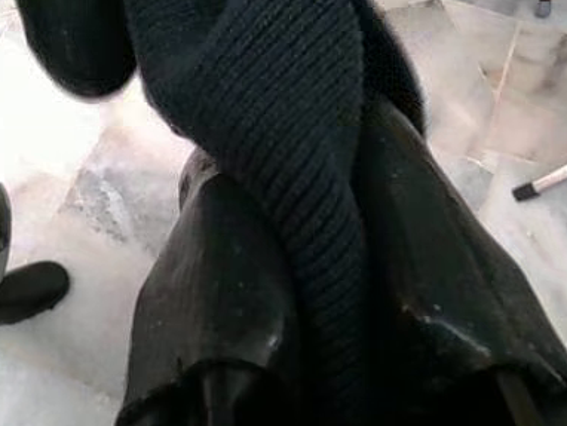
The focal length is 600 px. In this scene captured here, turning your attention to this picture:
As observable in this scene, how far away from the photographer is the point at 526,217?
1014 mm

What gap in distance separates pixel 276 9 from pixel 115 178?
877 mm

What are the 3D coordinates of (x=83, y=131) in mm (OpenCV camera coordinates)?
(-316, -129, 918)

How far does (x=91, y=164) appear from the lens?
2.954 feet

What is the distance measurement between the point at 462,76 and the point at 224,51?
111.0cm

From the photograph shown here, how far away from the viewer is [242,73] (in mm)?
62

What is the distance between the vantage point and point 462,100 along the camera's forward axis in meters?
1.08

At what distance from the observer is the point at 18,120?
905 millimetres

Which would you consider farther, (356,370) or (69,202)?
(69,202)

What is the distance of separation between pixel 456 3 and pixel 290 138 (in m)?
1.22

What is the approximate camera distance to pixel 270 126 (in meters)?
0.06

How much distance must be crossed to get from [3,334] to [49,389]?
0.10 m

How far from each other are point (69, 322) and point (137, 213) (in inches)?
7.33

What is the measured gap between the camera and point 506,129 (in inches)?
42.15

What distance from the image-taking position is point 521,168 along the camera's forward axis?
1047 mm

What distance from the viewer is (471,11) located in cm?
116.1

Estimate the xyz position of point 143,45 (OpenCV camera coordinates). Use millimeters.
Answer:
(-18, -21, 72)

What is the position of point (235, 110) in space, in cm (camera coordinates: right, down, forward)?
(-0.5, -1.1, 6.1)
